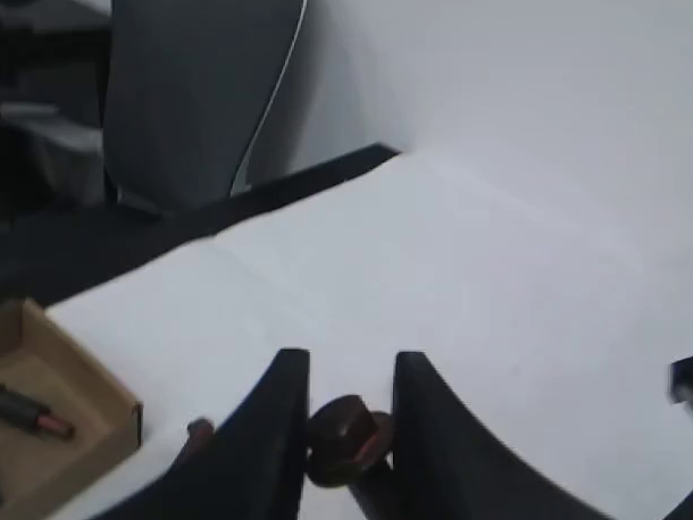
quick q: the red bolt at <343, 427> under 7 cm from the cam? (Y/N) N.
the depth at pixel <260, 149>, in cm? About 112.0 cm.
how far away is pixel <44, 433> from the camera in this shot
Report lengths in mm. About 404 mm.
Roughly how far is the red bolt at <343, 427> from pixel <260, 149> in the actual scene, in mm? About 1052 mm.
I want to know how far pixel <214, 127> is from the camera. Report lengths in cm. About 95.5 cm.
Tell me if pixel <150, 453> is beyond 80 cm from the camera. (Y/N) N.
